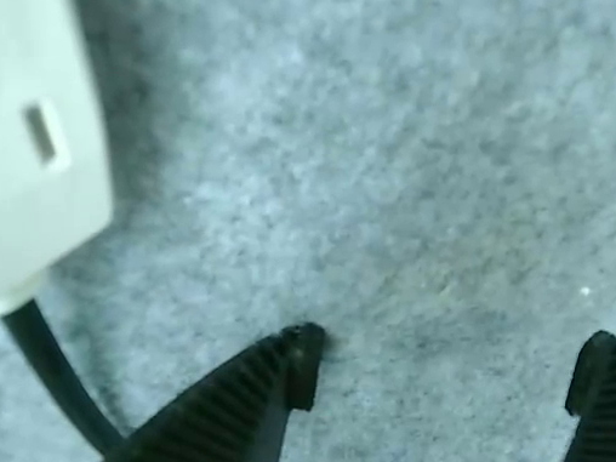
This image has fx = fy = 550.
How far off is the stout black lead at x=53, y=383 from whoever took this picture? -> 92 millimeters
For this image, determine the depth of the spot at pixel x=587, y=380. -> 99 millimeters
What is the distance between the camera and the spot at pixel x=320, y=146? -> 84 millimeters
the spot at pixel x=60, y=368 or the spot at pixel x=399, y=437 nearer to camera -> the spot at pixel x=60, y=368
